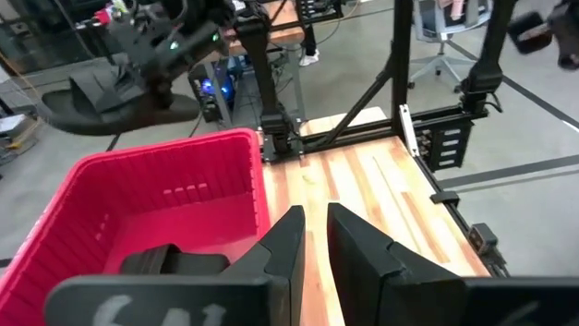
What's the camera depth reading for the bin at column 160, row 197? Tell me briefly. 80.7 centimeters or so.
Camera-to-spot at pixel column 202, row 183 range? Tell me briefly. About 79.7 centimeters.
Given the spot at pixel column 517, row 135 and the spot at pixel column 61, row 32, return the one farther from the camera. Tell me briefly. The spot at pixel column 61, row 32 sits farther back.
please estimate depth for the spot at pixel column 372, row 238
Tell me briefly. The depth is 7.6 centimeters.
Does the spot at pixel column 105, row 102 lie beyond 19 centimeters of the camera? Yes
